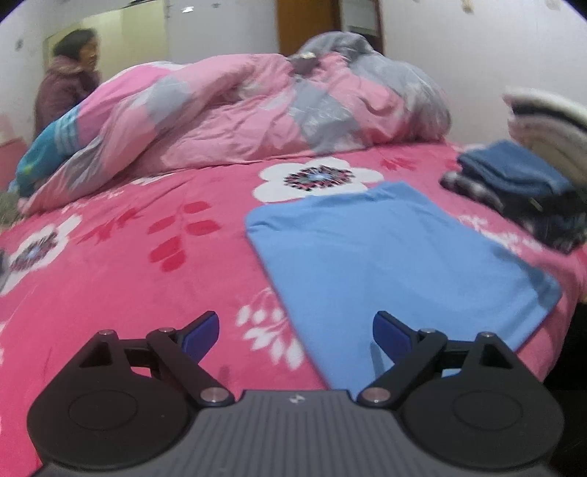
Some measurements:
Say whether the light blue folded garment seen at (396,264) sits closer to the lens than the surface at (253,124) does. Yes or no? yes
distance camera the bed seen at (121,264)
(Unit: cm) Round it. Roughly 29 cm.
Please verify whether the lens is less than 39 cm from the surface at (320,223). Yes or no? yes
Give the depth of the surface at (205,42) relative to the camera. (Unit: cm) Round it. 184 cm.
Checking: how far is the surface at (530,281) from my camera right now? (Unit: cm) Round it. 19 cm.
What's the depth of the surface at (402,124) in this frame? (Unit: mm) 673 mm.
